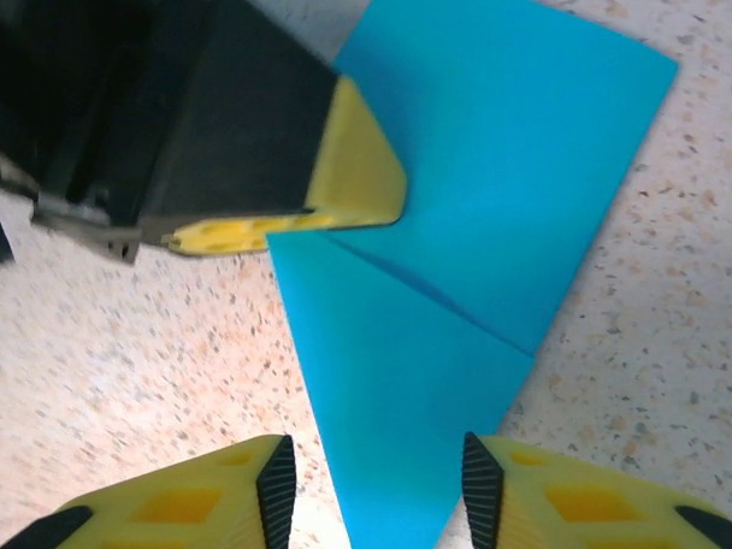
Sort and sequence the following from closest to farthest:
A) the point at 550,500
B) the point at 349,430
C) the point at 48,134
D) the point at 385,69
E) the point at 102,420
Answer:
the point at 550,500
the point at 48,134
the point at 349,430
the point at 385,69
the point at 102,420

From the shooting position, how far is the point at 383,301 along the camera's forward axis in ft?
0.462

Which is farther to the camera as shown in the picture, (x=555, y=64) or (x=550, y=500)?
(x=555, y=64)

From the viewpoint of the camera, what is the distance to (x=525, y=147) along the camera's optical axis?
149 millimetres

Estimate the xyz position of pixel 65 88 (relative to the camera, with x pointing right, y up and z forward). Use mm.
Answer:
(-61, 38, 97)

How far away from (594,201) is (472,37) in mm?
68

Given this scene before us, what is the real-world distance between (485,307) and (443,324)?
0.015 metres

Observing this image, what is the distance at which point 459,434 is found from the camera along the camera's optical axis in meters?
0.136

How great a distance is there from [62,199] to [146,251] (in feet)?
0.418

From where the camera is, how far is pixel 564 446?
13.5cm

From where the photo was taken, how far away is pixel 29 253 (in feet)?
0.845

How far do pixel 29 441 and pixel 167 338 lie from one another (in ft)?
0.316

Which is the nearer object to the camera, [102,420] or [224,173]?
[224,173]

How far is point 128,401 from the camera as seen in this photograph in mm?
207

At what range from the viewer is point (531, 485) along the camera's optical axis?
0.221ft

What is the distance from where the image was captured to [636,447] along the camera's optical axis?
0.128 metres

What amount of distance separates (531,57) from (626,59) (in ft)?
0.095

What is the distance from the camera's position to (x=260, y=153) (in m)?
0.106

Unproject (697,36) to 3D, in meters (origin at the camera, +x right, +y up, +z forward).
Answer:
(0.102, 0.073, 0.144)

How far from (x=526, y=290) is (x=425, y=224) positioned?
0.037m

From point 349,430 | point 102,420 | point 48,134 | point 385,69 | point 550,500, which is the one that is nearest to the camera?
point 550,500

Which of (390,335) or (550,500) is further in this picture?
(390,335)

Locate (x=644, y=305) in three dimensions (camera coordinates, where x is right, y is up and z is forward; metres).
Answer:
(0.081, -0.009, 0.134)
